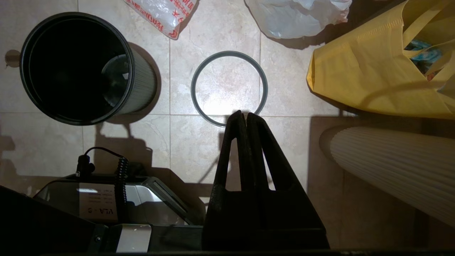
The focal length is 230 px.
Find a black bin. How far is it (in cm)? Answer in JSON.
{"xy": [89, 78], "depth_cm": 71.9}
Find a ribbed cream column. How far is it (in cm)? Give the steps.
Location: (403, 161)
Edges: (388, 192), (419, 134)
Span in the image = √((419 − 388)² + (192 − 134)²) = 66 px
Actual span ≈ 13.4 cm
Depth = focal length × actual span / span in the image = 230 × 13.4 / 66 = 46.7 cm
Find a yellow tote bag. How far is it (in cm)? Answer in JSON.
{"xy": [364, 73], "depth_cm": 54.5}
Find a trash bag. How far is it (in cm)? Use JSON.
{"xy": [289, 19], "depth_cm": 62.6}
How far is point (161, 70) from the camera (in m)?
0.772
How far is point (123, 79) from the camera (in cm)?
76.9
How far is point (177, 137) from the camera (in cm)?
78.8
